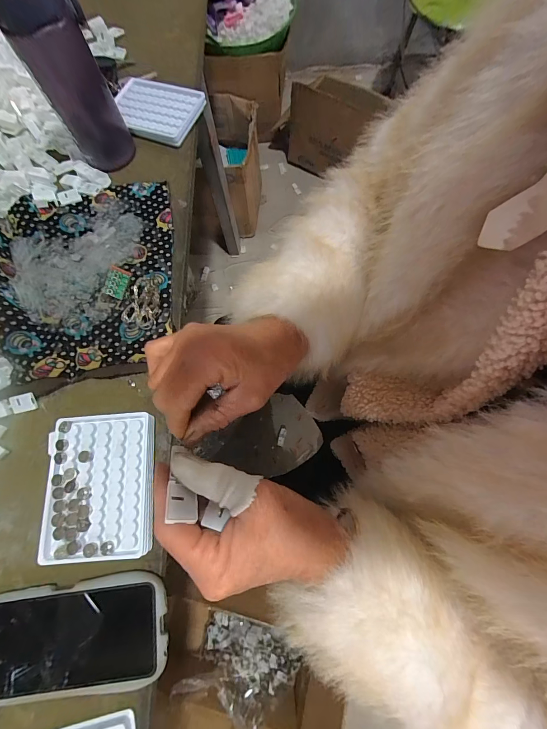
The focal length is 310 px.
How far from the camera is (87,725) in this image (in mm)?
269

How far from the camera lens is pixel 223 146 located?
120.8 centimetres

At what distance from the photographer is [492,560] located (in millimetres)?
162

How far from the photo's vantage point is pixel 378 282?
0.783 ft

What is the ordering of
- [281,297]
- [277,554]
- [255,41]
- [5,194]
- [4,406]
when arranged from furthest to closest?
[255,41] → [5,194] → [4,406] → [281,297] → [277,554]

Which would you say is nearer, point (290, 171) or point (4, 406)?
point (4, 406)

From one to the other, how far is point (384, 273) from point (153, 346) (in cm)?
18.3

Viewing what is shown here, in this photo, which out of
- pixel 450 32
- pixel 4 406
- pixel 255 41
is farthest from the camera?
pixel 255 41

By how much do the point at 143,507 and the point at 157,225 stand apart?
0.34 meters

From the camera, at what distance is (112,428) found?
317 mm

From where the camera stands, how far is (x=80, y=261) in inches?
15.67

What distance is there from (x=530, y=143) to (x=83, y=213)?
480 mm

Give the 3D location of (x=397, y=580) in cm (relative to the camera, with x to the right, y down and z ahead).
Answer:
(7.3, 12.7, 18.3)

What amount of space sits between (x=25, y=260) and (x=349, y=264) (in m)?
0.41

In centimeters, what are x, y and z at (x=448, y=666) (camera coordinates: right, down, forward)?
(9.7, 16.7, 17.3)

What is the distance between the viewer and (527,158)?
0.15 meters

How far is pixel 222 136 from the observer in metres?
1.20

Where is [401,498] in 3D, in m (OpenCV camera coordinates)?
(0.094, 0.099, 0.230)

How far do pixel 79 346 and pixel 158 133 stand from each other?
13.04 inches

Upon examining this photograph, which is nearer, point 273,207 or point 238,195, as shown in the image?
point 238,195

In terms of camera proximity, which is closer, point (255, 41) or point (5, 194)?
point (5, 194)

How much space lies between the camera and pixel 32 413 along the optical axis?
349 mm

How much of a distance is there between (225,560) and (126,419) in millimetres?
195
